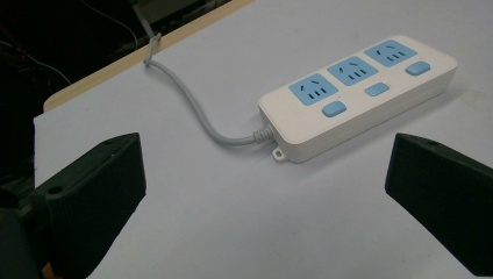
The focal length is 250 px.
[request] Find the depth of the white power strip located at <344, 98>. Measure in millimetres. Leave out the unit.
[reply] 216
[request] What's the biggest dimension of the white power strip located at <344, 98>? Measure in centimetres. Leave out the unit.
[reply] 16.6
